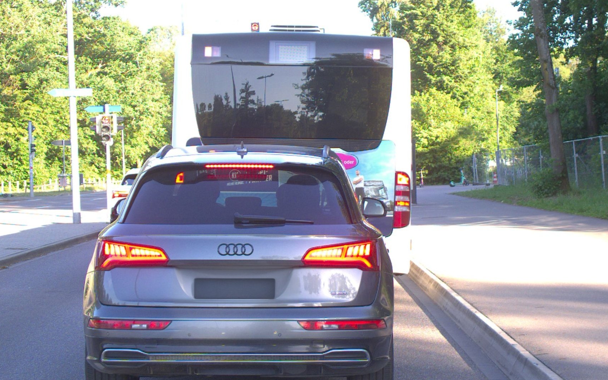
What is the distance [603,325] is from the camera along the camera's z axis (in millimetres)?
10077

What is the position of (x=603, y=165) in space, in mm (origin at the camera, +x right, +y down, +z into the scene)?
(10676, -879, 43460)

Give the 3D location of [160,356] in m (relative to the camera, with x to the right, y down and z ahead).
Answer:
(-0.80, 0.92, 6.78)

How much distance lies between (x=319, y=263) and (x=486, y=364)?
310cm

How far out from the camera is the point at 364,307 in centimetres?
693

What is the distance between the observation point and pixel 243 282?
22.5 ft

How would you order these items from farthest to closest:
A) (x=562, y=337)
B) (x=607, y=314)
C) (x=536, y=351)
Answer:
(x=607, y=314) > (x=562, y=337) > (x=536, y=351)

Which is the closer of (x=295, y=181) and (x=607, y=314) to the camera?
(x=295, y=181)

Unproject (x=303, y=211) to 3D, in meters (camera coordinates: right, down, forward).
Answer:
(0.00, 0.12, 6.95)

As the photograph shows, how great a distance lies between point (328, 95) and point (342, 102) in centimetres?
16

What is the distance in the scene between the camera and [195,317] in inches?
268

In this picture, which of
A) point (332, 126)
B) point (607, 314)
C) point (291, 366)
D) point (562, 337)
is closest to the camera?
point (291, 366)

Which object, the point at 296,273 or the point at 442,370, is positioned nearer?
the point at 296,273

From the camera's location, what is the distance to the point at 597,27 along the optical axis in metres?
47.5

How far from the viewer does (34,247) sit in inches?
846

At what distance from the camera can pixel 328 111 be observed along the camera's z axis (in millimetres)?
12567

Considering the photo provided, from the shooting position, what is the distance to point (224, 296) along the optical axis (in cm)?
685

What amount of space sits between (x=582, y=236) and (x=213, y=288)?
1563 centimetres

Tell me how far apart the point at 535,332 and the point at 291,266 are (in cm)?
370

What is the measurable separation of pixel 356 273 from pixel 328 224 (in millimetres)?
343

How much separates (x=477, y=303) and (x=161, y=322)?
5.77 m

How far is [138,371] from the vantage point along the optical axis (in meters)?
6.84
